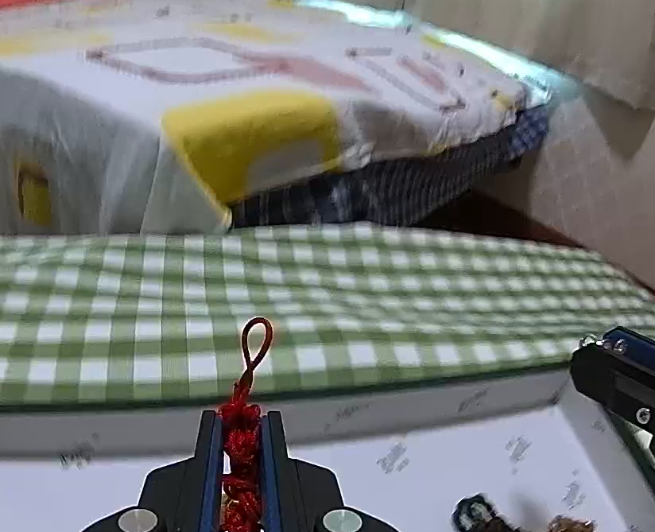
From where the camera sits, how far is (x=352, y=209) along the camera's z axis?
23.07 inches

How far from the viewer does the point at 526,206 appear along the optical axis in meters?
1.64

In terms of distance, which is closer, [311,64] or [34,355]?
[34,355]

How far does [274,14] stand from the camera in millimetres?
1271

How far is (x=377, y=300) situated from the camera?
0.36m

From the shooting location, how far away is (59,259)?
0.30m

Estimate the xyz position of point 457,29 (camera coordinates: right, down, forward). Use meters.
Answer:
(0.456, -0.780, 1.460)

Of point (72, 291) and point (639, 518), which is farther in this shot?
point (72, 291)

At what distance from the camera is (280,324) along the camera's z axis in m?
0.28

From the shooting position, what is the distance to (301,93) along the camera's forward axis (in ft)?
1.65

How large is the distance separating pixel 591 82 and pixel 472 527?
5.002 feet

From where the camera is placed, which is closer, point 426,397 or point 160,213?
point 426,397

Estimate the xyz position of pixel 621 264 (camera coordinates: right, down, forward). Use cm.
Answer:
(104.1, -2.7, 150.3)

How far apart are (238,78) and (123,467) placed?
0.45 metres

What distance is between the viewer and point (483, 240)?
481 mm

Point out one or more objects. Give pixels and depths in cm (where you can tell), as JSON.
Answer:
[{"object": "bed", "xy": [203, 111], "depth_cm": 39.9}, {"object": "white tray", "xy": [20, 429], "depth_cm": 16.9}, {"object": "red knotted cord charm", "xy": [242, 477]}]

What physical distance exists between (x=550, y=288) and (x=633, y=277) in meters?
1.36

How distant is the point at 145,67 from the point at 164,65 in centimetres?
2.8
